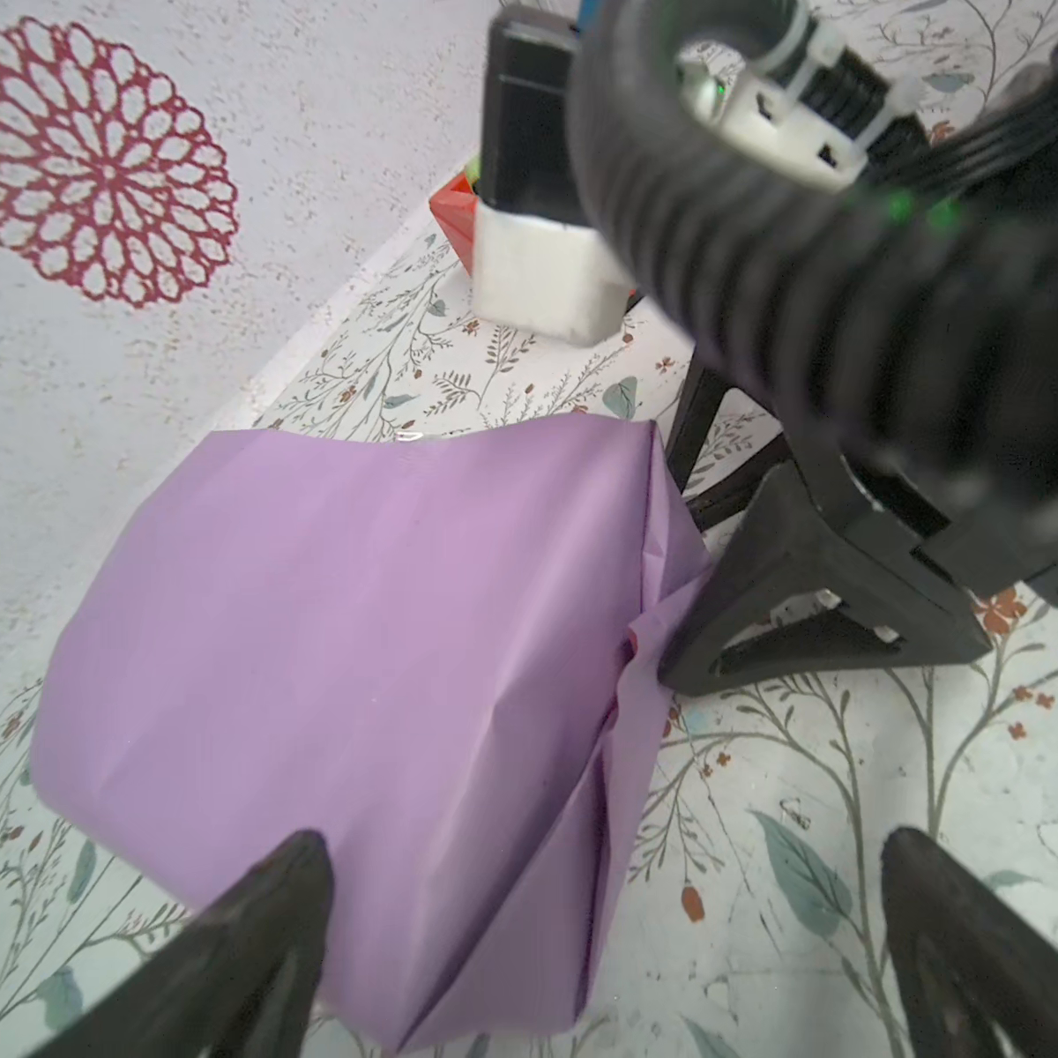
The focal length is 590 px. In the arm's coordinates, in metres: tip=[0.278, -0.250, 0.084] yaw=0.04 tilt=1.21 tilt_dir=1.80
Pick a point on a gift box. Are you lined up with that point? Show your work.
Gift box: at (361, 644)
Where the gripper would land if lowered vertically: (749, 935)
Offset right in the image ≈ -0.075 m
Offset up in the image ≈ 0.057 m
Image right, in the arm's axes = (cos(yaw), sin(yaw)) = (cos(0.04), sin(0.04)) = (0.999, 0.040)
Image up, in the arm's axes = (-sin(yaw), cos(yaw)) = (-0.040, 0.999)
Move = offset right · image right + offset up · image up = -0.075 · (0.999, 0.040) + 0.057 · (-0.040, 0.999) = (-0.077, 0.054) m
Goal = tip + move = (0.278, -0.250) + (-0.077, 0.054) = (0.201, -0.196) m
Distance to move = √((-0.077)² + 0.054²) = 0.094 m
Lined up (within 0.02 m)? 0.094 ≥ 0.02, so no
